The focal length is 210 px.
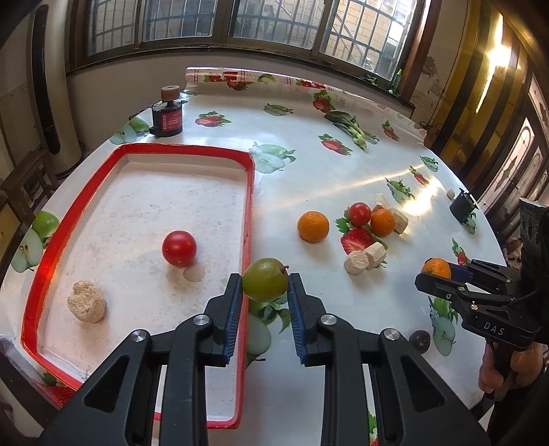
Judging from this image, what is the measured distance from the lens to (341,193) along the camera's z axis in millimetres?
307

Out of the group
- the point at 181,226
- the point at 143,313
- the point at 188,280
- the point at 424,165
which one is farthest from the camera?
the point at 424,165

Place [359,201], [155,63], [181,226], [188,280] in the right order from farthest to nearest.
1. [155,63]
2. [359,201]
3. [181,226]
4. [188,280]

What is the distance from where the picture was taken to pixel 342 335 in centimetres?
7.0

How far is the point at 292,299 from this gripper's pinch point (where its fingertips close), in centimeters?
3.1

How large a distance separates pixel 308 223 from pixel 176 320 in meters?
0.16

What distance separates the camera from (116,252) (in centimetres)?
17.7

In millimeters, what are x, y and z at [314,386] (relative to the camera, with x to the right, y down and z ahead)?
(42, 135, 135)

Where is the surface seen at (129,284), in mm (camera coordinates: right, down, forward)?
(-124, 55, 161)

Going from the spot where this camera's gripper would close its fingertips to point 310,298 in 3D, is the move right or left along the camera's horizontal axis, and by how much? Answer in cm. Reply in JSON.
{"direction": "right", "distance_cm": 2.4}

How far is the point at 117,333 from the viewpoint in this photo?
0.13m

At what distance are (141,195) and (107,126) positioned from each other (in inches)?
71.47

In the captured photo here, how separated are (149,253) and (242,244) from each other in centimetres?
9.5

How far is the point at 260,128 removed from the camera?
403mm

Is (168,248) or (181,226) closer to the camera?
(168,248)

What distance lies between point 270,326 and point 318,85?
23.58 inches

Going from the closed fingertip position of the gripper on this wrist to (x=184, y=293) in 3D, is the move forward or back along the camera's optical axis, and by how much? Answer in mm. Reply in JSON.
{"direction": "forward", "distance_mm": 40}

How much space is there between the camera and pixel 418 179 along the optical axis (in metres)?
0.42

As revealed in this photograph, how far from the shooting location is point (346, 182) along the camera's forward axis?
0.33 metres

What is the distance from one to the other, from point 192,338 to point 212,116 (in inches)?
17.98

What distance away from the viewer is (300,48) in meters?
1.01

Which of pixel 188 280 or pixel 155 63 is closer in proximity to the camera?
pixel 188 280

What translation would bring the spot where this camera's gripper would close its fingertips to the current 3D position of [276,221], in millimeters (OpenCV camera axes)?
(15, -39, 115)

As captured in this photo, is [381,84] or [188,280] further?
[381,84]

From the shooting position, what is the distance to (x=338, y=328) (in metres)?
0.07

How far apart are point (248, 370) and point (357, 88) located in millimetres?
1510

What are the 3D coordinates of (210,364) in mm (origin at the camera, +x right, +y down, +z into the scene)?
(-20, 53, 66)
